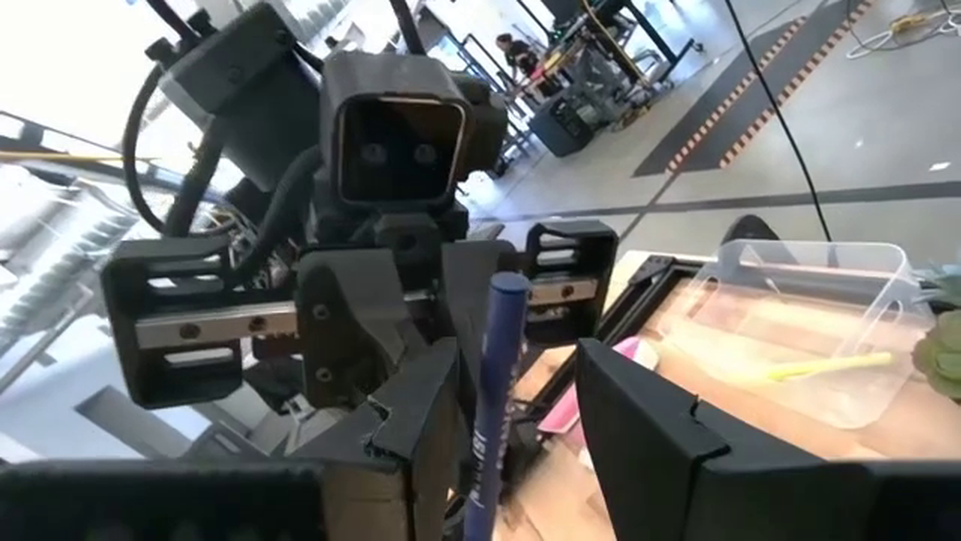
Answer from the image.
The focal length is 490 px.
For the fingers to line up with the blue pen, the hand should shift 0.4 cm to the left.
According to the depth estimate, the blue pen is 9.7 cm from the camera.
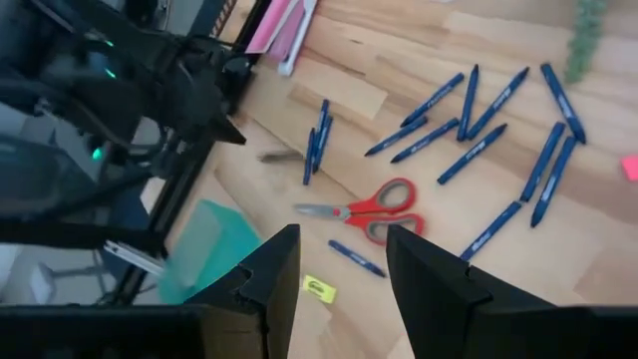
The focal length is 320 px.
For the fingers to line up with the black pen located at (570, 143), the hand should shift 21.6 cm to the right.
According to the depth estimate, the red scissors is 39.0 cm from the camera.
